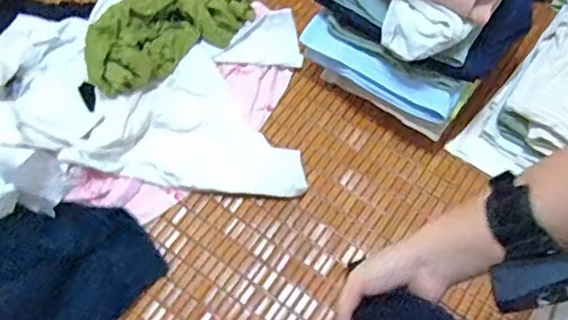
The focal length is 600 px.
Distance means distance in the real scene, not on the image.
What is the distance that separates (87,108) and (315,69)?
0.378m

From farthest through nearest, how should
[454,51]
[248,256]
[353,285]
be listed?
[248,256]
[454,51]
[353,285]

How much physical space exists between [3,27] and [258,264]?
60.7 centimetres

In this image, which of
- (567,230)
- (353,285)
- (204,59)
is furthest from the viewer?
(204,59)

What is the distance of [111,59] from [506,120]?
600mm

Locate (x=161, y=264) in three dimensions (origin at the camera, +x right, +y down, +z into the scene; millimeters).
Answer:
(-179, 151, 886)

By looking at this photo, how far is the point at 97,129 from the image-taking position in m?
0.916

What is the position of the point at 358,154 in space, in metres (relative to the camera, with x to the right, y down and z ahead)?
(0.116, -0.010, 0.939)

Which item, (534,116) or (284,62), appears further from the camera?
(284,62)

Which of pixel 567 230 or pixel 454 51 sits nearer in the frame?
pixel 567 230

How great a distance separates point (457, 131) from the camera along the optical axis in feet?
3.122

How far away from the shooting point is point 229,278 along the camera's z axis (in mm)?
880

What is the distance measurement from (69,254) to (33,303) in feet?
0.259

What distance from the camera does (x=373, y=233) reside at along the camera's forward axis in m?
0.881

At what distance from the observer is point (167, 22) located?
38.60 inches

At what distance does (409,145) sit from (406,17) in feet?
0.741

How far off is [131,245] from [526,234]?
0.593 meters

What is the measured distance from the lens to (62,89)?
3.298ft

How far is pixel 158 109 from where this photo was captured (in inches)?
36.92

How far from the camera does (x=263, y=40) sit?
98.7 cm

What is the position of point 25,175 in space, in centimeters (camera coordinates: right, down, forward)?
(-32.7, 1.9, 76.8)

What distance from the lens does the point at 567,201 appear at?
1.418 ft

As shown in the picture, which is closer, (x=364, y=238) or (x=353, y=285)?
(x=353, y=285)
